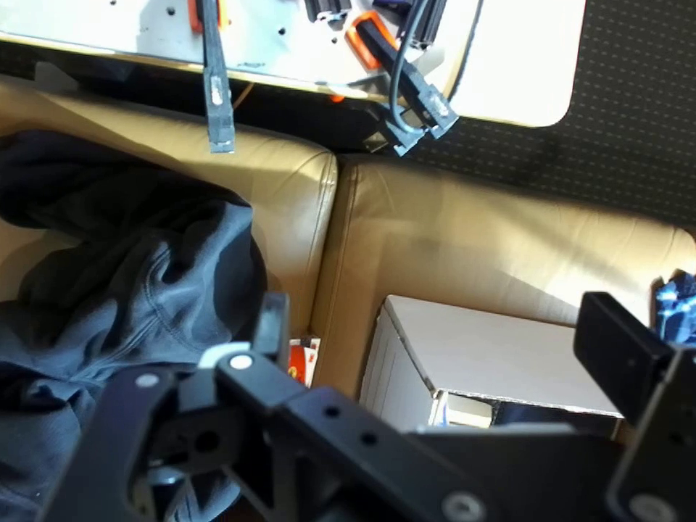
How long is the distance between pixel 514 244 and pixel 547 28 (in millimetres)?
341

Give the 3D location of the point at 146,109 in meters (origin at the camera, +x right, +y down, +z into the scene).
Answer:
(-0.251, -0.188, 0.657)

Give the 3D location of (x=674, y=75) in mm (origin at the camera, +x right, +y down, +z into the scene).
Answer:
(768, -438, 1272)

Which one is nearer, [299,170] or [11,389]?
[11,389]

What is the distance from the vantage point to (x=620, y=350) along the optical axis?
0.138 m

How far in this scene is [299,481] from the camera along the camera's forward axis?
9.7 centimetres

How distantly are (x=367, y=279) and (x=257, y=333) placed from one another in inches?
23.76

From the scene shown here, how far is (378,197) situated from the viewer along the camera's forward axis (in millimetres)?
723

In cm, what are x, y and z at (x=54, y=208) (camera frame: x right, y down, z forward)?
(-32.0, -5.7, 57.3)

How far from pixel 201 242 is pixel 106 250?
10.5cm

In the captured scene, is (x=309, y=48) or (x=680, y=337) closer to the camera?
(x=309, y=48)

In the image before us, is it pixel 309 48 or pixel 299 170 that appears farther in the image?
pixel 299 170

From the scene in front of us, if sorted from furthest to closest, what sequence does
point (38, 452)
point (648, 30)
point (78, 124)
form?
point (648, 30) > point (78, 124) > point (38, 452)

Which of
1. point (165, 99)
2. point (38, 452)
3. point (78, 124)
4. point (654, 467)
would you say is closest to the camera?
point (654, 467)

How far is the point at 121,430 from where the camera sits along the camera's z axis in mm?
93

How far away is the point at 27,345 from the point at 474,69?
1.576ft

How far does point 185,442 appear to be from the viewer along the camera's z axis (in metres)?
0.111

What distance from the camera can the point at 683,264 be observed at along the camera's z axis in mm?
829

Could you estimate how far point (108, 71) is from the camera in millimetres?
714

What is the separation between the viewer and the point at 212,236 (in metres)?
0.515

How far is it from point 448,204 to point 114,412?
676mm

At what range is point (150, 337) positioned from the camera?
492 millimetres

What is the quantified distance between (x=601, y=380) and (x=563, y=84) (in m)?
0.406
